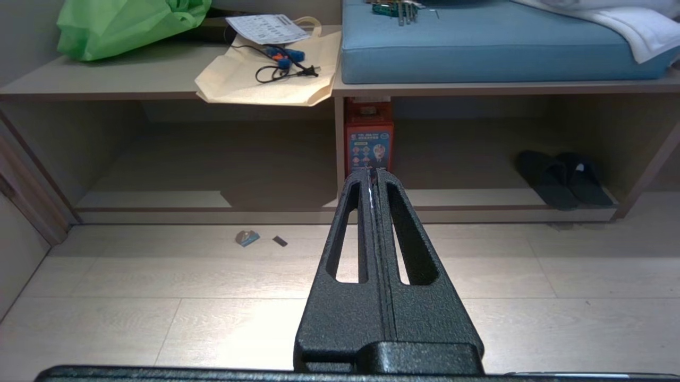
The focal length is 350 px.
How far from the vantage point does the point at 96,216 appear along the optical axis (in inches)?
40.22

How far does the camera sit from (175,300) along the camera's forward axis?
33.42 inches

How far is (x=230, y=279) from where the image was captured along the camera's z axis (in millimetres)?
894

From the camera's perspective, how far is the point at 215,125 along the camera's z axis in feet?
4.339

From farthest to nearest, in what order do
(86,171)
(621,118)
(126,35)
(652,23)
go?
(86,171) > (621,118) > (126,35) > (652,23)

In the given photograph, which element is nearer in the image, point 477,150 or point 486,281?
point 486,281

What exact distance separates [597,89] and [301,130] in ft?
2.896

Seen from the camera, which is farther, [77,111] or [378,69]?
[77,111]

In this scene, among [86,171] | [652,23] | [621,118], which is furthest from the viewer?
[86,171]

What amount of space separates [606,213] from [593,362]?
0.467 m

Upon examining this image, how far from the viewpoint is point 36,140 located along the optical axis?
0.893 meters

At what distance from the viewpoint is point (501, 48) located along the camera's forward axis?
735 millimetres

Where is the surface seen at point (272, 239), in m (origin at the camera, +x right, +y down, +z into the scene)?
(-0.199, 0.131, 0.999)

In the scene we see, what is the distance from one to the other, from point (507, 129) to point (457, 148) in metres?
0.246

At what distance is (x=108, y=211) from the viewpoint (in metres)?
1.010

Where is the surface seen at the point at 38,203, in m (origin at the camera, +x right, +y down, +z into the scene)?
(-0.834, 0.029, 0.939)

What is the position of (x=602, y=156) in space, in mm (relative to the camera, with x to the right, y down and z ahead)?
(793, -114, 1037)

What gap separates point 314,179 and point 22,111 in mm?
768

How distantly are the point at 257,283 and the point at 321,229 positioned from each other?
240 mm

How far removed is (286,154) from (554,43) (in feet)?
2.640

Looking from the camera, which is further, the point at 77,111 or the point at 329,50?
the point at 77,111

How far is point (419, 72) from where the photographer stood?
766mm

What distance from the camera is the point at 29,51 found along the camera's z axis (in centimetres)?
88.9
